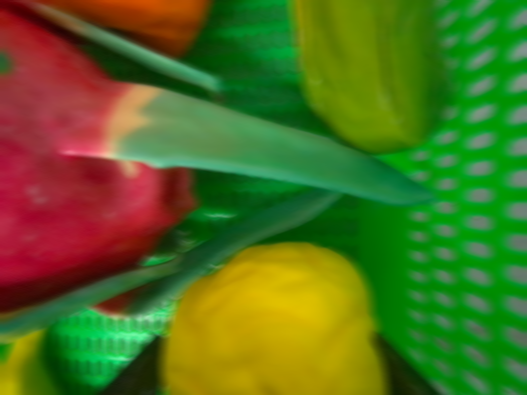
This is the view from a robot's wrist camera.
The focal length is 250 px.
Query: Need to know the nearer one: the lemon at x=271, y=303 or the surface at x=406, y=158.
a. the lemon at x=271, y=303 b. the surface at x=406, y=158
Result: a
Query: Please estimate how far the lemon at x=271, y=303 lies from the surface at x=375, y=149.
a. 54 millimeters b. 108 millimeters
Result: a
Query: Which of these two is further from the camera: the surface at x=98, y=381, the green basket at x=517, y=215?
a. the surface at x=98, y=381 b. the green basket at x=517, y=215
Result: a
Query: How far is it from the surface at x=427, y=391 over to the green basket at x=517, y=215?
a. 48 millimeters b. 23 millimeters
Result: a
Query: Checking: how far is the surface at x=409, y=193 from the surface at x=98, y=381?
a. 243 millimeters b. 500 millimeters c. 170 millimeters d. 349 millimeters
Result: c
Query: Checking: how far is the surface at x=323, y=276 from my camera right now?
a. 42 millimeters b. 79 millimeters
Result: b
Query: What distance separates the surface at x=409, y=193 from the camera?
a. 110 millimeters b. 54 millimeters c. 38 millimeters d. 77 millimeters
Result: d
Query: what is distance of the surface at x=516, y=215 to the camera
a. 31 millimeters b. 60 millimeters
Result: b
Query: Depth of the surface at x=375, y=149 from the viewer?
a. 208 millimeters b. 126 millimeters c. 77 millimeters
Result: c
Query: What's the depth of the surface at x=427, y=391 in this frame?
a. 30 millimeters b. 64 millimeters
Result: b
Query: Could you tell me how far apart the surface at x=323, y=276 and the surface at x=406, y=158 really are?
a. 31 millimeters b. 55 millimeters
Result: b
